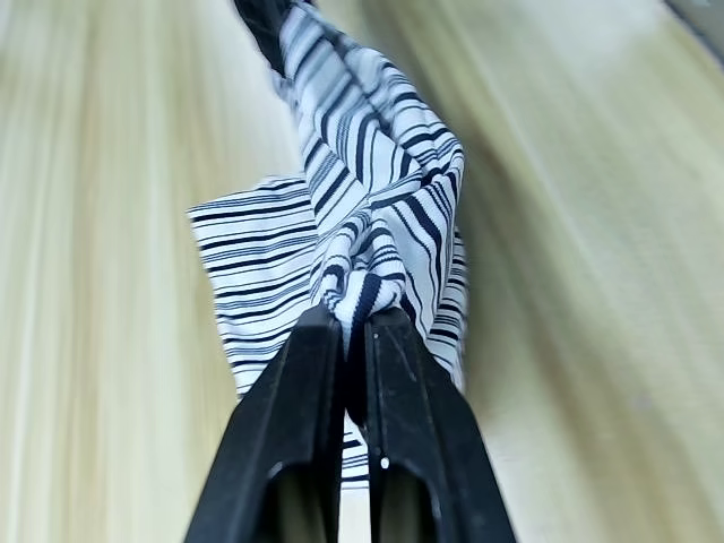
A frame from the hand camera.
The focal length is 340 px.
> The point at 243,352 or the point at 100,397: which one is nearer the camera?
the point at 243,352
> Range to the point at 188,345? (in cm)
~26 centimetres
> i need the depth for the point at 484,188
(in cm)
~20 centimetres
> How far do you reckon the point at 103,196 is from the point at 188,345? (in cm)
~24 centimetres
